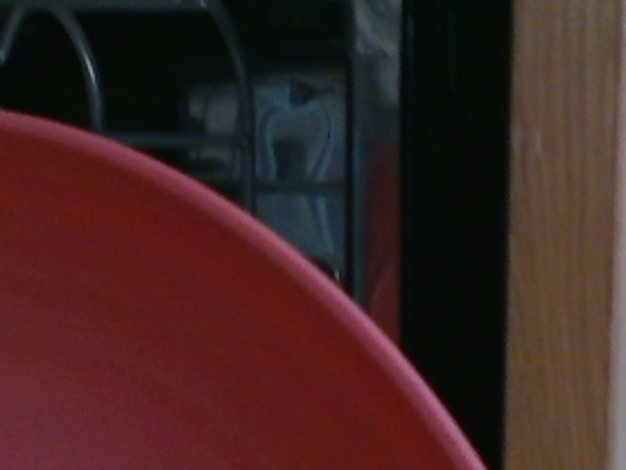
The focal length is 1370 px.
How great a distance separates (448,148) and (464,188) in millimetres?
12

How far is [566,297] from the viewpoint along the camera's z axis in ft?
1.027

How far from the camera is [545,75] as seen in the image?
30.8 centimetres

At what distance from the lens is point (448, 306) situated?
0.368 meters

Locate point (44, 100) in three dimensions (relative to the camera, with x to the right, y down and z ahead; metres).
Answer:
(-0.087, -0.043, 0.439)

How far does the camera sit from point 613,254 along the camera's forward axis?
30.9cm

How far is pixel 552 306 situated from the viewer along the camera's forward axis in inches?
12.37

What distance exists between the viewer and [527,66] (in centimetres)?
30.9

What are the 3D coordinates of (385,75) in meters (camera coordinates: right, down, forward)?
(0.019, -0.041, 0.355)

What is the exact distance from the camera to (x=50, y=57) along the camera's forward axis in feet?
1.423

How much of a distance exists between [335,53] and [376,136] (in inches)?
1.69

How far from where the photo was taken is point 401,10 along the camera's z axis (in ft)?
1.153

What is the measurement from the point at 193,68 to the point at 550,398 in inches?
6.48

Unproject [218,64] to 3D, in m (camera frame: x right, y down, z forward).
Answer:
(-0.029, -0.052, 0.417)

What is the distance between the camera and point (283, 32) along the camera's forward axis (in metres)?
0.395
